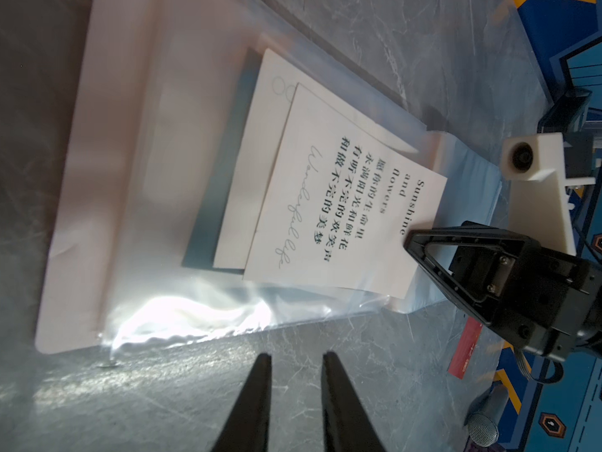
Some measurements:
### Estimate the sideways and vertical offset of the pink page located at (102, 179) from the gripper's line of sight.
left by 7.3 centimetres, then up by 5.0 centimetres

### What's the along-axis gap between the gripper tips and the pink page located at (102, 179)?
approx. 3.6 centimetres

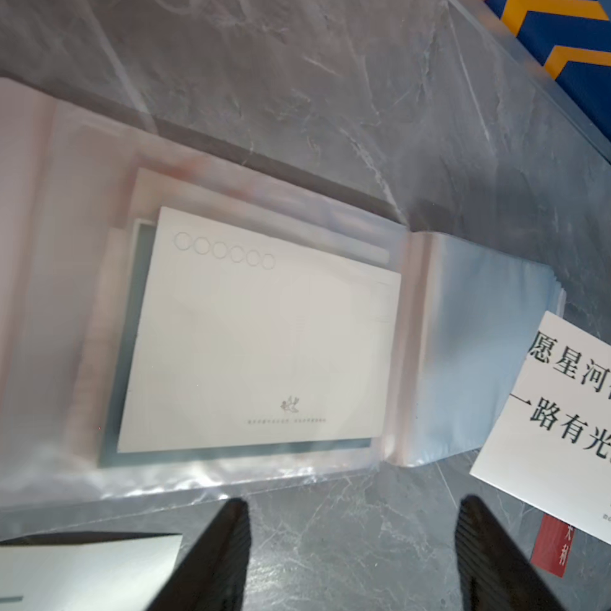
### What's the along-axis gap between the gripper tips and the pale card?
approx. 10.5 centimetres

